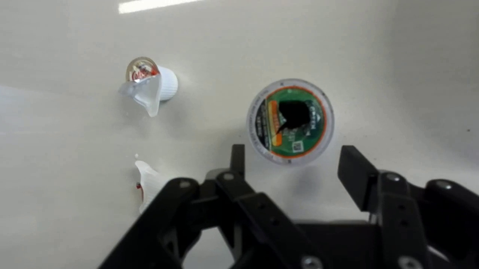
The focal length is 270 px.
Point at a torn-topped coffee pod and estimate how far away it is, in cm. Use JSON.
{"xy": [293, 134], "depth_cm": 15.0}
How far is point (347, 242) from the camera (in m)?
0.09
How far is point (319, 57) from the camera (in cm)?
19.1
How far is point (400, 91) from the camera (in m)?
0.17
